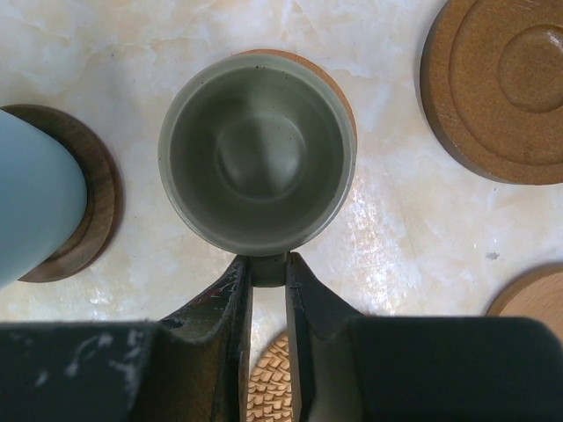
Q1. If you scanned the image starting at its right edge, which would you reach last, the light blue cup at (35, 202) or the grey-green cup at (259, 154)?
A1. the light blue cup

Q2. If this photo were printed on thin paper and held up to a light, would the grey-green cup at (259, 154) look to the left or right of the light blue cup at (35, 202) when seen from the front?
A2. right

